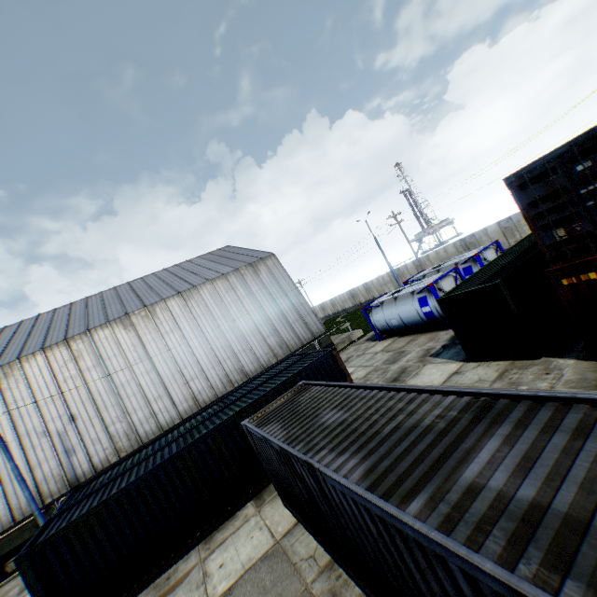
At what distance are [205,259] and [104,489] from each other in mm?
27911

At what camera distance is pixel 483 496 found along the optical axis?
3082 mm

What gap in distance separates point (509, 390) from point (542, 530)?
2161 millimetres

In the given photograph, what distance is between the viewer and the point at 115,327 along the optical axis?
2359cm

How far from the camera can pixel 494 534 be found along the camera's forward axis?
2684 mm

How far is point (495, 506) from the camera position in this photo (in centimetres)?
294

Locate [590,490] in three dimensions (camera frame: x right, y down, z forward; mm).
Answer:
(2586, 1701, 2648)

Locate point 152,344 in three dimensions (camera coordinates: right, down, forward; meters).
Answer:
(-11.66, 3.69, 23.84)

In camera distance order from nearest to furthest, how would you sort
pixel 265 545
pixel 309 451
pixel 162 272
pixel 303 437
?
pixel 309 451, pixel 303 437, pixel 265 545, pixel 162 272

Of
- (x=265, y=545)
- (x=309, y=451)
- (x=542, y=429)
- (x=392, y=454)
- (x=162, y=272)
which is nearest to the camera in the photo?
(x=542, y=429)

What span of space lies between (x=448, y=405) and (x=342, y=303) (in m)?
50.2

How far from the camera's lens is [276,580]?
23.3 feet

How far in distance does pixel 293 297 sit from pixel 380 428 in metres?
24.2

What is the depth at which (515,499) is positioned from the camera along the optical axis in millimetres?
2887

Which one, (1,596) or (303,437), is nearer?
(303,437)

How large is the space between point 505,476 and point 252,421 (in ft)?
25.7

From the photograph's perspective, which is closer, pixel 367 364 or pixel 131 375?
pixel 367 364

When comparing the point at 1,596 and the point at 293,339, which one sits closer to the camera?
the point at 1,596

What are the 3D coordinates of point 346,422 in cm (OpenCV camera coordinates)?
(101, 259, 626)

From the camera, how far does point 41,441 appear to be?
19.4 m

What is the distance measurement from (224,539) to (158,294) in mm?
21796

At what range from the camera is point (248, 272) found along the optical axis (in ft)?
95.4

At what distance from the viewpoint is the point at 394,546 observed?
3.74m
